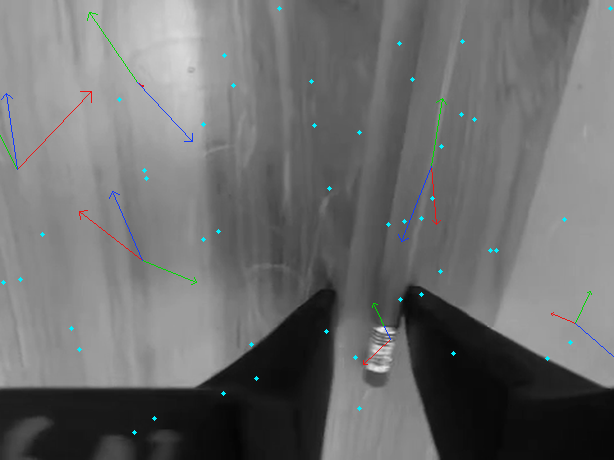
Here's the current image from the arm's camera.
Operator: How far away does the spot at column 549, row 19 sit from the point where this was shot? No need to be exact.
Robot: 3 inches
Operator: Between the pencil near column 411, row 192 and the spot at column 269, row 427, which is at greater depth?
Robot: the pencil near column 411, row 192
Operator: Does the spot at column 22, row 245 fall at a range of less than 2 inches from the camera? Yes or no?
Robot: no
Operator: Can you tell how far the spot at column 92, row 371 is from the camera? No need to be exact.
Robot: 4 inches
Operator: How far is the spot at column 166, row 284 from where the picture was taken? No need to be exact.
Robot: 4 inches
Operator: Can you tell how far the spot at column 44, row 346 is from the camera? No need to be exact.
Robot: 4 inches
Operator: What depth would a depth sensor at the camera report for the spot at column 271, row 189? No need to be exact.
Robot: 3 inches
